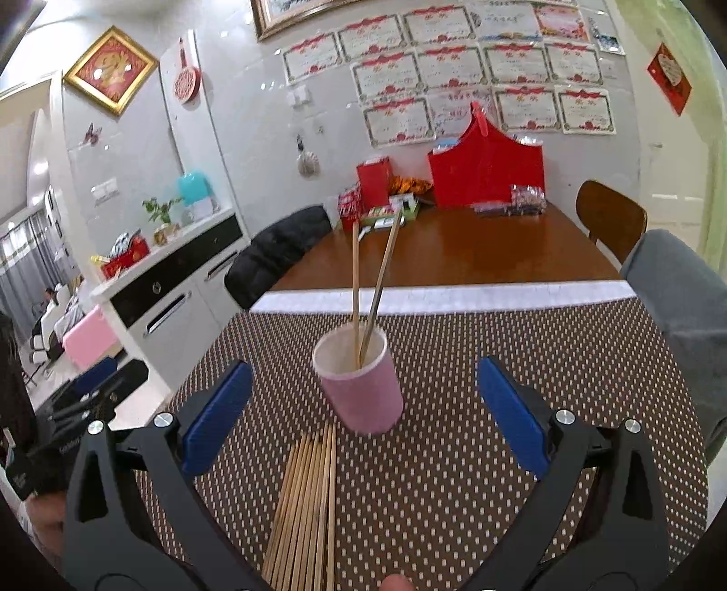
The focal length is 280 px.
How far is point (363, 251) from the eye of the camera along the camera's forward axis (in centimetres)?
76.3

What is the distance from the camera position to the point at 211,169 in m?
1.313

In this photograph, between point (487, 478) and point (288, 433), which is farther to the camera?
point (288, 433)

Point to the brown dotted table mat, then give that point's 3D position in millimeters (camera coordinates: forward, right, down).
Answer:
[454,363], at (353, 120, 111)

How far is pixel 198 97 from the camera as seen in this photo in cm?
108.5

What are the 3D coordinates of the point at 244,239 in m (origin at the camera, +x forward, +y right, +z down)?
(1.479, -0.689, -0.234)

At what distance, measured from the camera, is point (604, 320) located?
315 mm

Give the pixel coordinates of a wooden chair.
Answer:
[609, 218]

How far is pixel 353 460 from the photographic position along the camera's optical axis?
264mm

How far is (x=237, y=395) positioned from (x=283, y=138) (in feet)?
4.306

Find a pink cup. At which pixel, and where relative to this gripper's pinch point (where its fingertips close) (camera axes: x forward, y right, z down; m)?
(358, 382), offset (0.119, -0.007, 0.057)

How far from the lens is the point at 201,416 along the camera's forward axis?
2.74 inches

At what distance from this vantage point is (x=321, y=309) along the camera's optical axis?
54.8 centimetres

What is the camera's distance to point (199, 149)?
1.262m

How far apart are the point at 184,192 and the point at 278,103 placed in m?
0.701

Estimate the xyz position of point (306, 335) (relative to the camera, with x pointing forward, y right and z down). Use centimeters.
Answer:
(48.4, -10.5, 9.7)

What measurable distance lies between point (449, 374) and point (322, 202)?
109.4 centimetres

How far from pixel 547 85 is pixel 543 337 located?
101.0 centimetres

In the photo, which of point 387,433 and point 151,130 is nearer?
point 387,433

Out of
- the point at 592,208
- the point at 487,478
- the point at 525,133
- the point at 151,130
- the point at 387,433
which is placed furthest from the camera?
the point at 151,130
